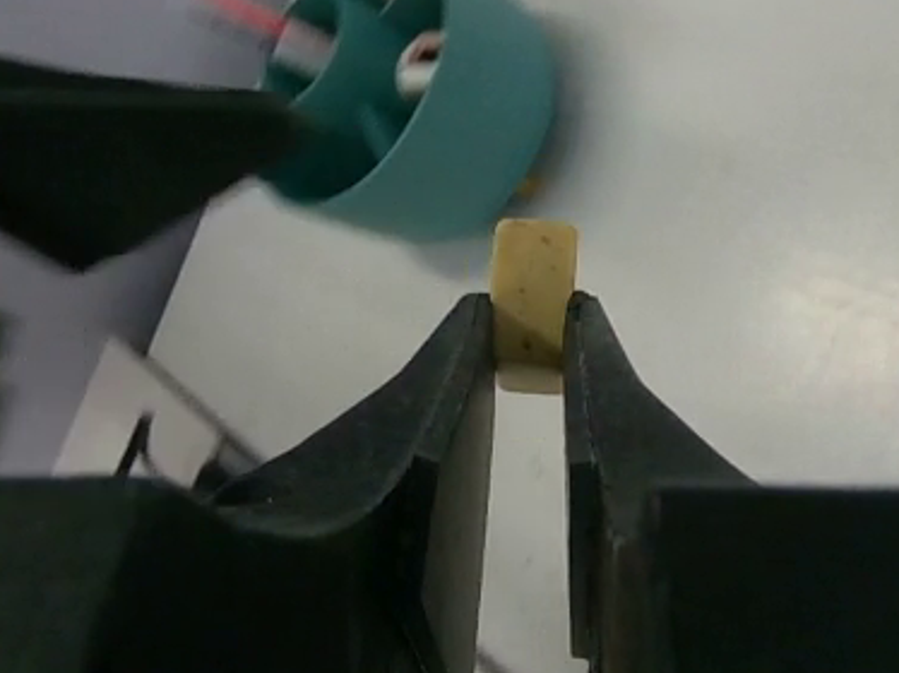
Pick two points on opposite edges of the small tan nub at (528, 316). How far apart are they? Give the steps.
Physical size: about 2.7 cm
Opposite edges: (522, 389), (537, 219)
Size in pixels = sqrt((537 - 522)^2 + (389 - 219)^2) = 171 px
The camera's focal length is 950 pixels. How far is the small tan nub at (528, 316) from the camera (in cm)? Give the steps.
Distance = focal length * physical size / size in pixels = 950 * 2.7 / 171 = 15.0 cm
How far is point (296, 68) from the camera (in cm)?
46.1
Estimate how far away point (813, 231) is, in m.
0.374
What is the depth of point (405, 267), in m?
0.530
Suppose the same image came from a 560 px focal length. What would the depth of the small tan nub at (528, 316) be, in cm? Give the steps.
Distance = focal length * physical size / size in pixels = 560 * 2.7 / 171 = 8.8 cm
